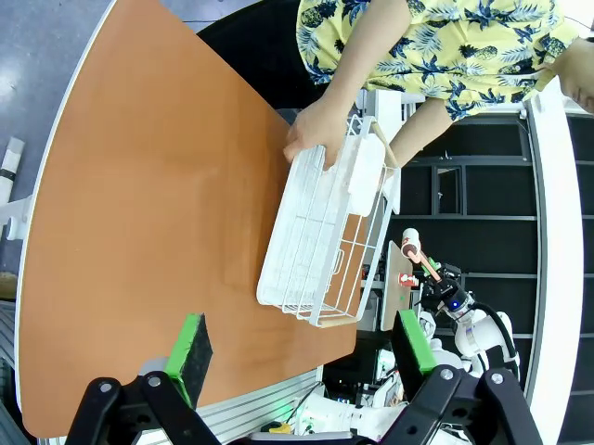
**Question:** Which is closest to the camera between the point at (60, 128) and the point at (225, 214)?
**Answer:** The point at (60, 128)

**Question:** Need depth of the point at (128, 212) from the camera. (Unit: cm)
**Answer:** Around 38.9 centimeters

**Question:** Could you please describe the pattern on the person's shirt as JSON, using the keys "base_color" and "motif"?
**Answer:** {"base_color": "yellow", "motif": "leaves and pineapples"}

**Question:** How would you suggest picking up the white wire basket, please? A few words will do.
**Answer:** Grip its rim or handles firmly.

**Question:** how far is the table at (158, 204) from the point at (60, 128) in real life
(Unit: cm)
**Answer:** Around 17.4 centimeters

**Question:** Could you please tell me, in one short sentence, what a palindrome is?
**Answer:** A palindrome is a word or phrase that reads the same forwards and backwards, such as "level".

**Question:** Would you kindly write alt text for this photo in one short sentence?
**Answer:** A person holds a white wire basket at the edge of an orange-brown surface, with black and green gripper jaws in the foreground.

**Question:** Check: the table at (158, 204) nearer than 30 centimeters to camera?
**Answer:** No

